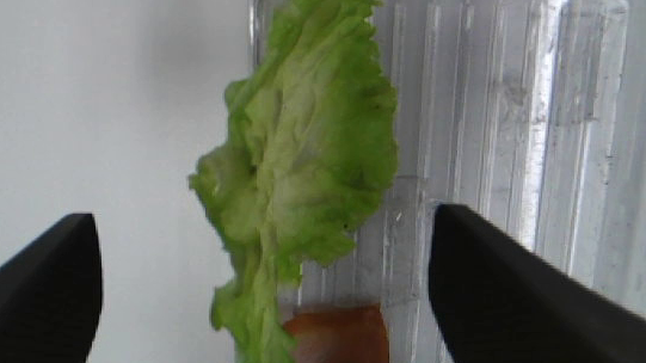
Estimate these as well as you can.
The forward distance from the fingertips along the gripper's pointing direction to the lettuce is 6.6 cm.
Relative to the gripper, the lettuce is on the right.
